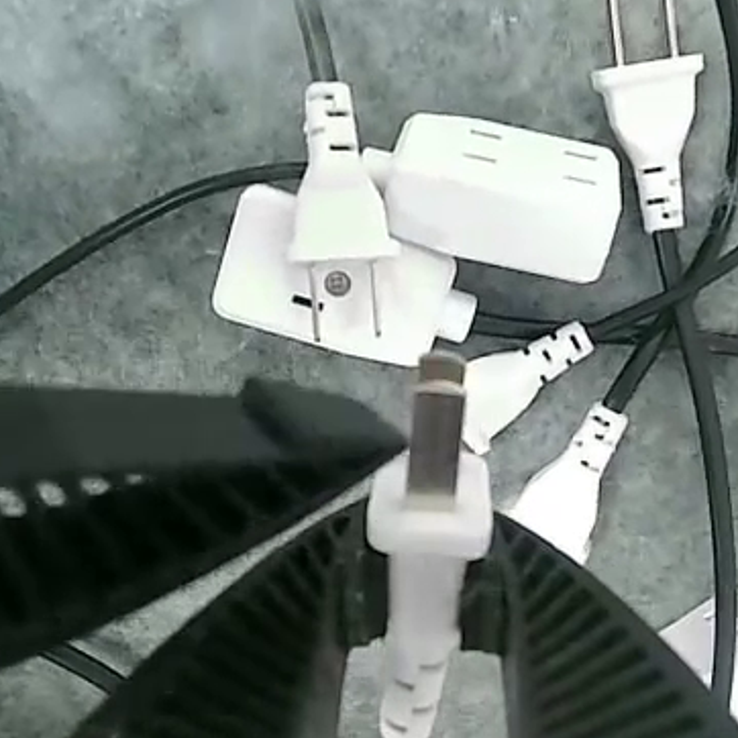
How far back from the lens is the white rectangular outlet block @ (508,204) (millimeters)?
191mm
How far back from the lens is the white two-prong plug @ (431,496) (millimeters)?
124mm
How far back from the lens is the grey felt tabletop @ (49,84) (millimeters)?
207mm
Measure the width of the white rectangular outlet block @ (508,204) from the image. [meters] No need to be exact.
0.03m
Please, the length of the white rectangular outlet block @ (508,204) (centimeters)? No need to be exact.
5cm
